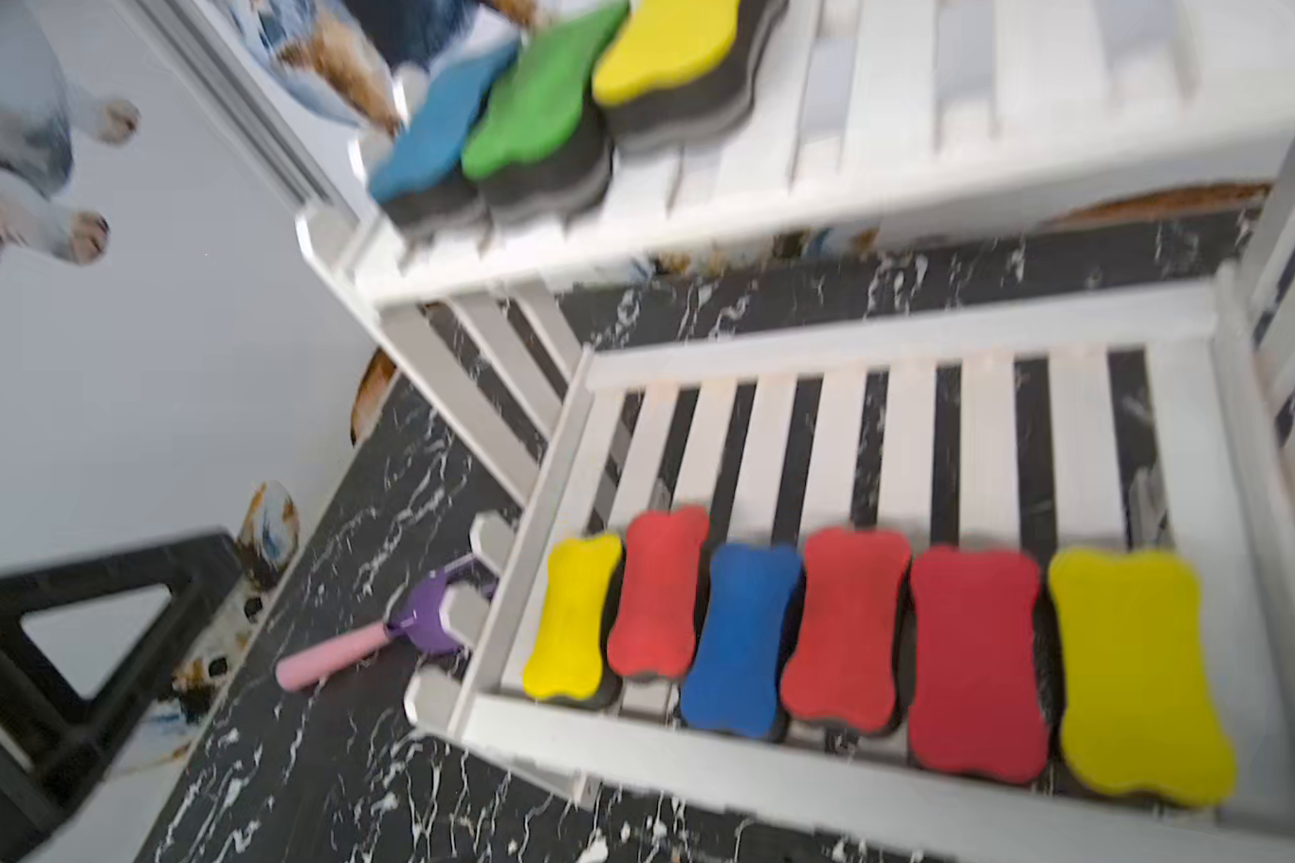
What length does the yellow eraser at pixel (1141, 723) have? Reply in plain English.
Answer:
I make the yellow eraser at pixel (1141, 723) about 67mm.
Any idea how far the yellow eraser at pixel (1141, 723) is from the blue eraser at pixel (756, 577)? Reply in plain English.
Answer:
roughly 121mm
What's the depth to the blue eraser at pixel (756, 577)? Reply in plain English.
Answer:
The depth is 246mm.
